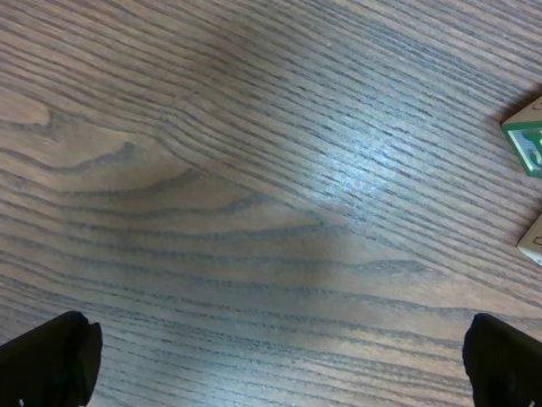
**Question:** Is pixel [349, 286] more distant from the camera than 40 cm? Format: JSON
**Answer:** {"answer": false}

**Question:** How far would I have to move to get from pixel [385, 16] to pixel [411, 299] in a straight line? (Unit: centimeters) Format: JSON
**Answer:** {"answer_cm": 13.2}

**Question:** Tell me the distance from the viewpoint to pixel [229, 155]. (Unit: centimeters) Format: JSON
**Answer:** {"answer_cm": 16.8}

